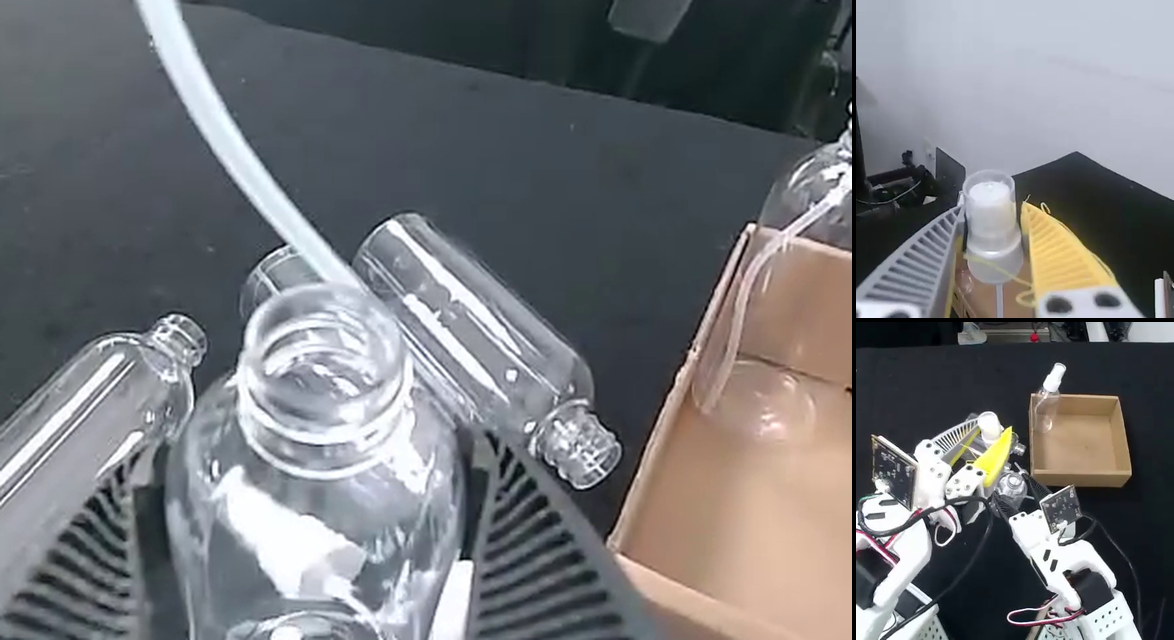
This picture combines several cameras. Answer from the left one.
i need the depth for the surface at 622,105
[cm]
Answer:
About 40.9 centimeters.
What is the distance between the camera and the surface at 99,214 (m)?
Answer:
About 0.335 meters.
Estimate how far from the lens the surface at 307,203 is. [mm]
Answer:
About 348 millimeters.
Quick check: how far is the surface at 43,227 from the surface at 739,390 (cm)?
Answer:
About 26.3 centimeters.
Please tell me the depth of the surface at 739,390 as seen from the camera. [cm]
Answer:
About 27.9 centimeters.
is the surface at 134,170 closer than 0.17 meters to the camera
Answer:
No.
